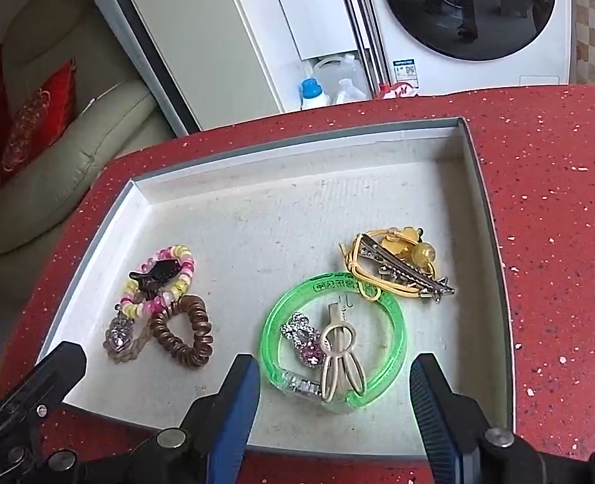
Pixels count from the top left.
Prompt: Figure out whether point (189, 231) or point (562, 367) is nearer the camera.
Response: point (562, 367)

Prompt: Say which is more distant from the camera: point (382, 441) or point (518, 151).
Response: point (518, 151)

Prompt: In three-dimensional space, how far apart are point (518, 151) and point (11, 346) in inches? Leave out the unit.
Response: 19.9

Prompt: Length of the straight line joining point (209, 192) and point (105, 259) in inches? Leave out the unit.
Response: 4.3

